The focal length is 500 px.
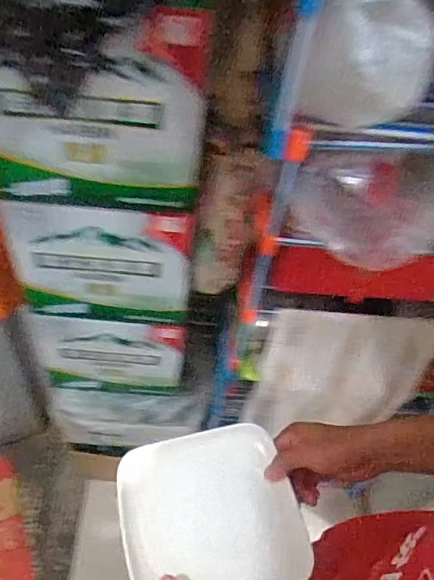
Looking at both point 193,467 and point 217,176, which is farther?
point 217,176

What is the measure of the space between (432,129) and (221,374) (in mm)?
691

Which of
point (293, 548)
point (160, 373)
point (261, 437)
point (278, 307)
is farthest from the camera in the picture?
point (160, 373)

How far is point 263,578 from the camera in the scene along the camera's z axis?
0.513 metres

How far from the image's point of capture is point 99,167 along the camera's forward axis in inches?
27.30

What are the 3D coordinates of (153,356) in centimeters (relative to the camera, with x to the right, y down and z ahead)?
(-13.7, 14.2, 106.4)

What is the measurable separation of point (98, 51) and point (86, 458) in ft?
4.603

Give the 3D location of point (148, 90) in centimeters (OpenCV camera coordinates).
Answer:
(-8.1, -23.4, 60.5)

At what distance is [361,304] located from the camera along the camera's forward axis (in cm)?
95.9

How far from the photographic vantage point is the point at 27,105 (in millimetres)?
622

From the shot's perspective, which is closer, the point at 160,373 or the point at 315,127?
the point at 315,127

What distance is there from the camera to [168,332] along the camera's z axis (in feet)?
3.276

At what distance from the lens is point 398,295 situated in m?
0.960

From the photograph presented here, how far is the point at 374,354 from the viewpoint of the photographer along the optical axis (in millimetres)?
994

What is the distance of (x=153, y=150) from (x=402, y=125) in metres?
0.307

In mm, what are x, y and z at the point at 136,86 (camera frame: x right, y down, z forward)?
(-95, -236, 598)

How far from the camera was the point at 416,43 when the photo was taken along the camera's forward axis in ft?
1.745

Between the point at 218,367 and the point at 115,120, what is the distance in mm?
644

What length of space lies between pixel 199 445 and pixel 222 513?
0.268 feet

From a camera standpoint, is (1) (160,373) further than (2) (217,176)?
Yes

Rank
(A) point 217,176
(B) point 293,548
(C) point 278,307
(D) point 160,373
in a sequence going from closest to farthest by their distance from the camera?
(B) point 293,548 → (A) point 217,176 → (C) point 278,307 → (D) point 160,373

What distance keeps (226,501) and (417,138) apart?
1.601 feet

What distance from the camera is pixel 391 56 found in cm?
53.5
